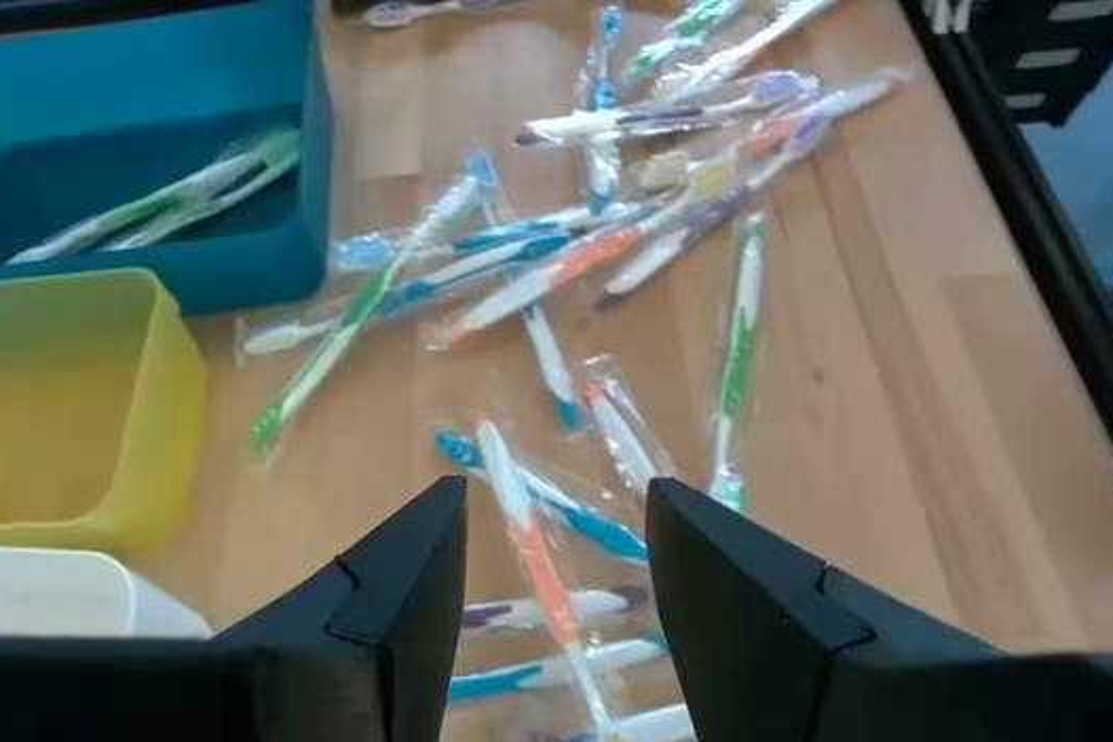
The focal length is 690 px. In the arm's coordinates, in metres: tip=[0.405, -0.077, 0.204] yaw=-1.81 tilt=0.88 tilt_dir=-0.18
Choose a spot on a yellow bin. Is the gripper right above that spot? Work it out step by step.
Yellow bin: pixel (1, 402)
Where the gripper would land: (553, 678)
Gap right in the picture ≈ -0.298 m
Gap up in the picture ≈ 0.145 m
Picture right, in the arm's axes = (cos(yaw), sin(yaw)) = (cos(-1.81), sin(-1.81)) = (-0.237, -0.972)
Picture up, in the arm's axes = (-sin(yaw), cos(yaw)) = (0.972, -0.237)
Move = gap right · picture right + gap up · picture up = -0.298 · (-0.237, -0.972) + 0.145 · (0.972, -0.237) = (0.212, 0.255) m
New position = tip + move = (0.405, -0.077) + (0.212, 0.255) = (0.617, 0.178) m
Distance to move = √(0.212² + 0.255²) = 0.332 m
Lined up (within 0.02 m)? 0.332 ≥ 0.02, so no
